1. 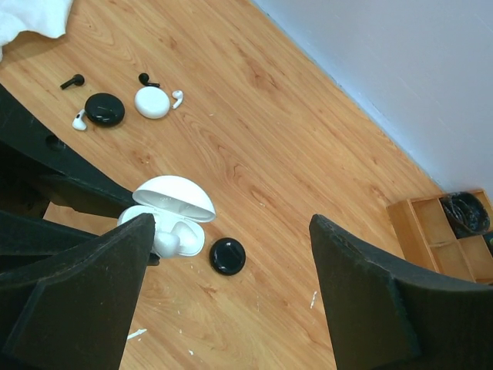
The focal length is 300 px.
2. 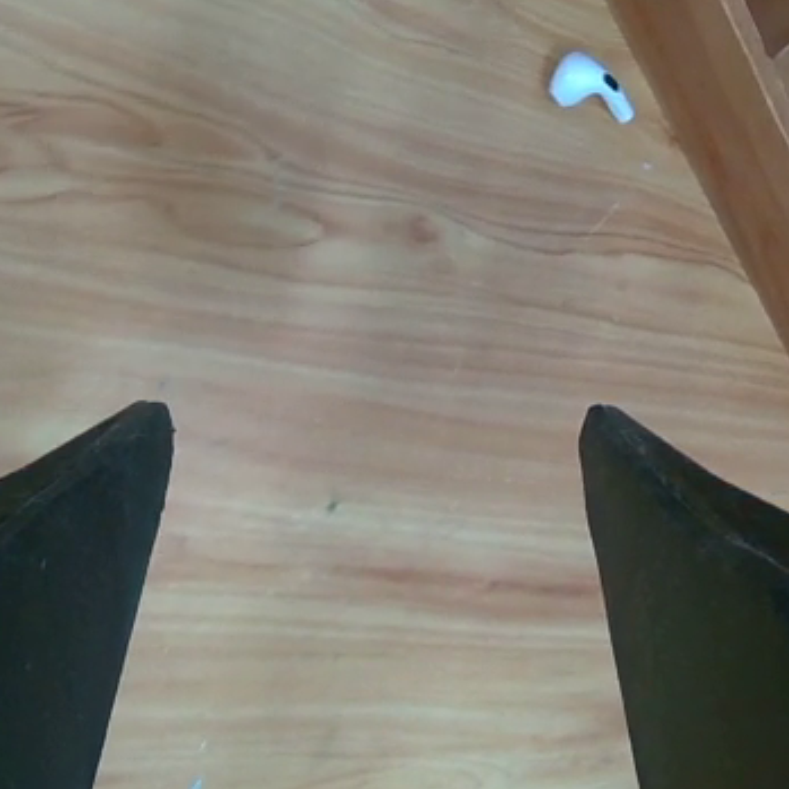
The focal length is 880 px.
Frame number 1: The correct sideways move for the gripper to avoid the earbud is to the right.
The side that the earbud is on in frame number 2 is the right.
